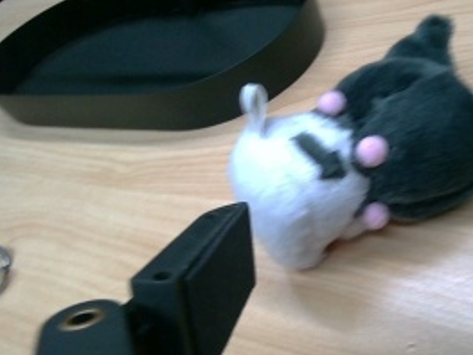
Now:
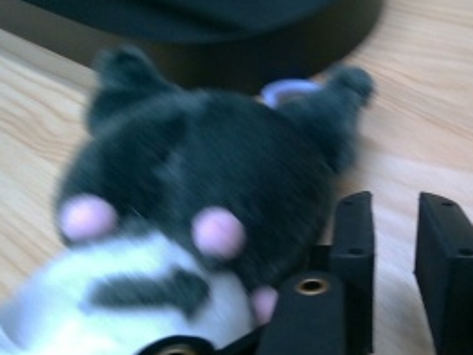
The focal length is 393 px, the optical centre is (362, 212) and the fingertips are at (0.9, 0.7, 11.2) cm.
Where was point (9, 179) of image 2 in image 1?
[104, 208]
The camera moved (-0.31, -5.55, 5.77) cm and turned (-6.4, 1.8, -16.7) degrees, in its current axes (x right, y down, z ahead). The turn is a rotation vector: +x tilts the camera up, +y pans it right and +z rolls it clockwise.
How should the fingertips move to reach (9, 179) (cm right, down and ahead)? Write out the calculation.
Match in image 1: (104, 208)
Lens distortion: small
Without the rotation = (104, 208) rotated by (6.4, -1.8, 16.7) degrees = (100, 85)
Shift in y = 85 - 179 = -94 px
Pixels from centre = 85 - 212 = -127 px
Depth = (focal length * move down - pixels from centre * move ahead) / shift = (393 * (-5.55) - (-127) * 5.77) / (-94) = (-2181.15 - (-732.79)) / (-94) = -1448.36 / (-94) = 15.4 cm
Right of the camera ~ -14.0 cm
Down from the camera ~ -1.3 cm
From the fingertips = (right, down, depth) - fingertips = (-14.0, -1.3, 15.4) - (0.9, 0.7, 11.2) = (-14.9, -2.0, 4.2) cm
Between the fingers? no
